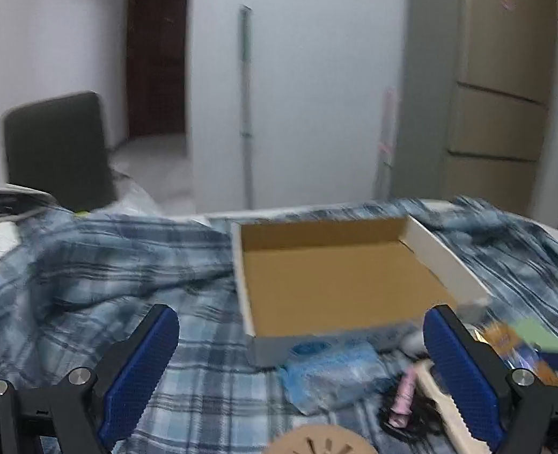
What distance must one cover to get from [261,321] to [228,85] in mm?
1220

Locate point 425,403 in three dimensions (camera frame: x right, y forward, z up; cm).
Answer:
(10.4, 19.9, -13.1)

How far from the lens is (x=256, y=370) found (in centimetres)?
25.7

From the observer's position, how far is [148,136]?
12.582ft

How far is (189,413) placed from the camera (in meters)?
0.214

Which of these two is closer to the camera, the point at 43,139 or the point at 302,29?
the point at 43,139

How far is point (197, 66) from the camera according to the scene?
123.7cm

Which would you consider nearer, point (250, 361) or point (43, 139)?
point (250, 361)

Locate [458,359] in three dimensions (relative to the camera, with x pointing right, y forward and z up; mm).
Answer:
(51, 80, -39)

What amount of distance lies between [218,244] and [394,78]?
1322 millimetres

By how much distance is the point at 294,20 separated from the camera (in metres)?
1.188

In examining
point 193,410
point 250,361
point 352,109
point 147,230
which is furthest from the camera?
point 352,109

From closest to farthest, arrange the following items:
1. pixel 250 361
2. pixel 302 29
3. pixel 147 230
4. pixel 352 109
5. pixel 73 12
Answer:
1. pixel 250 361
2. pixel 147 230
3. pixel 302 29
4. pixel 352 109
5. pixel 73 12

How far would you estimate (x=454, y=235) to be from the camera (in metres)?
0.439

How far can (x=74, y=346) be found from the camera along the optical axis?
23.0cm

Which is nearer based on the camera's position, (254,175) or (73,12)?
(254,175)

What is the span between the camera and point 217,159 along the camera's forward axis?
1.442m

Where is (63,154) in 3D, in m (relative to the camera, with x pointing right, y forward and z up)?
(-0.649, 0.817, 0.208)

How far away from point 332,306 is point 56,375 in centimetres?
27.6

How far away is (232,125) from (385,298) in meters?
1.201

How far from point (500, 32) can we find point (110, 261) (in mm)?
1270

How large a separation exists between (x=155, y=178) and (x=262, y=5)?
1.941m

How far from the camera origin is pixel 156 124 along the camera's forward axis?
376.4 cm
